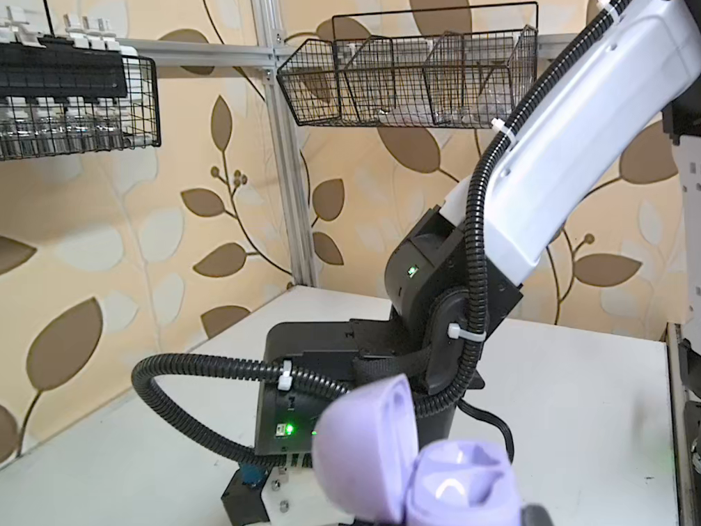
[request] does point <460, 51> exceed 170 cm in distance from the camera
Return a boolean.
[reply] False
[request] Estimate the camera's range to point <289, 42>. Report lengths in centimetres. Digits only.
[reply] 90.9
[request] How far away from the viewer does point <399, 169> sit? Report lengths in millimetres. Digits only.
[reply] 872
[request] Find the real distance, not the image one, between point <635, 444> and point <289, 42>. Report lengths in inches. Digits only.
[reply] 32.9
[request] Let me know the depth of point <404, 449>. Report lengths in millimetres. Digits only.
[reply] 88
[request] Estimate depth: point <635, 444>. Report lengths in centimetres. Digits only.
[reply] 46.2
